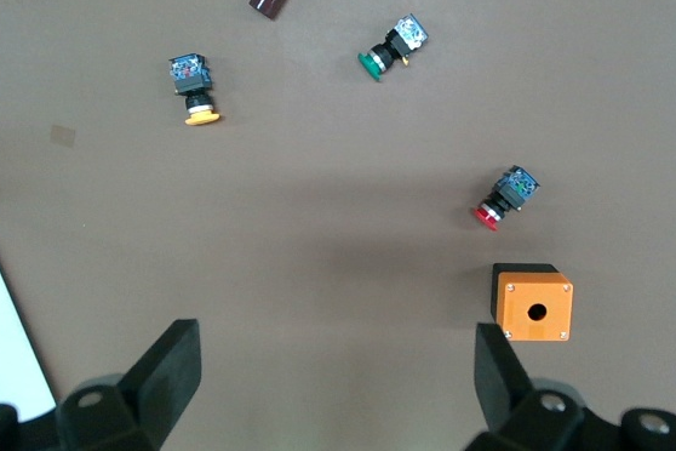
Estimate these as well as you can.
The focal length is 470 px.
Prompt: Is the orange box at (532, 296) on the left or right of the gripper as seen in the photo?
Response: Right

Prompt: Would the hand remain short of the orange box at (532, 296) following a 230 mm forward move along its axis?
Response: Yes

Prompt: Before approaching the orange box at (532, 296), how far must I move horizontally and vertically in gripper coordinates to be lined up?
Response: 196 mm to the right, 135 mm down

